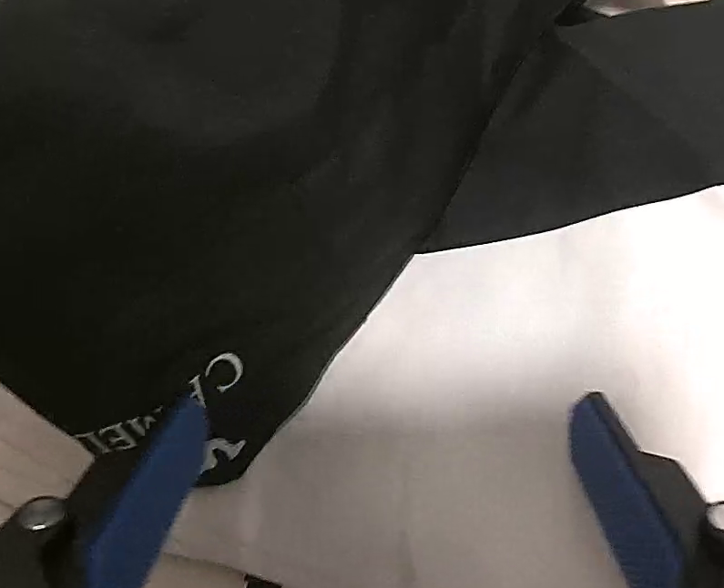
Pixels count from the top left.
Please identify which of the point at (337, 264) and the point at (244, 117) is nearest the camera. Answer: point at (244, 117)
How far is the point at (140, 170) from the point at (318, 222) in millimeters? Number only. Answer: 42
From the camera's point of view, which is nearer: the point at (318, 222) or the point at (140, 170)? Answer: point at (140, 170)
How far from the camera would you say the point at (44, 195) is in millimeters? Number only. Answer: 82
